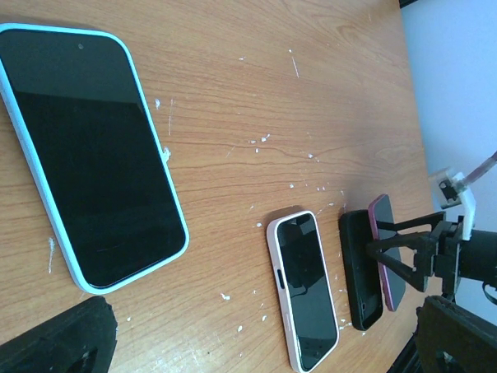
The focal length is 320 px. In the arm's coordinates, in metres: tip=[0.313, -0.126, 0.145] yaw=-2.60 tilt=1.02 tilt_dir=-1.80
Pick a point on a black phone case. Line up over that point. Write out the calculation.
Black phone case: at (364, 294)
Going straight down, the gripper lands at: (88, 295)
Error right in the picture ~ 0.331 m
Error up in the picture ~ -0.014 m
Picture right, in the arm's axes = (cos(yaw), sin(yaw)) = (cos(-2.60), sin(-2.60)) = (-0.857, -0.516)
Picture up, in the arm's axes = (-sin(yaw), cos(yaw)) = (0.516, -0.857)
Move = error right * picture right + error up * picture up = 0.331 * (-0.857, -0.516) + (-0.014) * (0.516, -0.857) = (-0.291, -0.159) m
Target = tip + move = (0.313, -0.126) + (-0.291, -0.159) = (0.022, -0.285) m
Distance to move = sqrt((-0.291)**2 + (-0.159)**2) = 0.332 m
Lined up before moving (within 0.02 m)? 0.332 >= 0.02, so no
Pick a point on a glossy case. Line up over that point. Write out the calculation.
Glossy case: at (31, 150)
Going straight down, the gripper lands at: (88, 295)
Error right in the picture ~ -0.041 m
Error up in the picture ~ 0.074 m
Picture right, in the arm's axes = (cos(yaw), sin(yaw)) = (cos(-2.60), sin(-2.60)) = (-0.857, -0.516)
Picture up, in the arm's axes = (-sin(yaw), cos(yaw)) = (0.516, -0.857)
Move = error right * picture right + error up * picture up = -0.041 * (-0.857, -0.516) + 0.074 * (0.516, -0.857) = (0.073, -0.042) m
Target = tip + move = (0.313, -0.126) + (0.073, -0.042) = (0.386, -0.168) m
Distance to move = sqrt(0.073**2 + (-0.042)**2) = 0.084 m
Lined up before moving (within 0.02 m)? 0.084 >= 0.02, so no
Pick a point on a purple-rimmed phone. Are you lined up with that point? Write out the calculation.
Purple-rimmed phone: at (379, 210)
Going straight down, the gripper lands at: (88, 295)
Error right in the picture ~ 0.340 m
Error up in the picture ~ 0.093 m
Picture right, in the arm's axes = (cos(yaw), sin(yaw)) = (cos(-2.60), sin(-2.60)) = (-0.857, -0.516)
Picture up, in the arm's axes = (-sin(yaw), cos(yaw)) = (0.516, -0.857)
Move = error right * picture right + error up * picture up = 0.340 * (-0.857, -0.516) + 0.093 * (0.516, -0.857) = (-0.243, -0.255) m
Target = tip + move = (0.313, -0.126) + (-0.243, -0.255) = (0.070, -0.381) m
Distance to move = sqrt((-0.243)**2 + (-0.255)**2) = 0.352 m
Lined up (within 0.02 m)? 0.352 >= 0.02, so no
